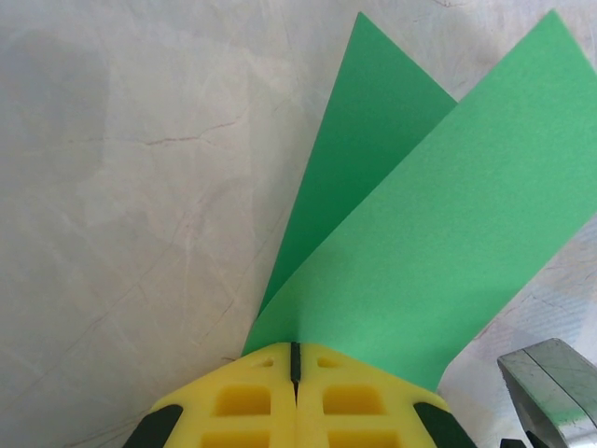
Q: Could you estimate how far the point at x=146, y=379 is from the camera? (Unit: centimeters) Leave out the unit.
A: 7.2
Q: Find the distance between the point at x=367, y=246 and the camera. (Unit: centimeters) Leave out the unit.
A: 9.0
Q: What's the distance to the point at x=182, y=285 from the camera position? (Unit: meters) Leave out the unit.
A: 0.072
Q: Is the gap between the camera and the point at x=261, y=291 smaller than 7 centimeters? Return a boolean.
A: False
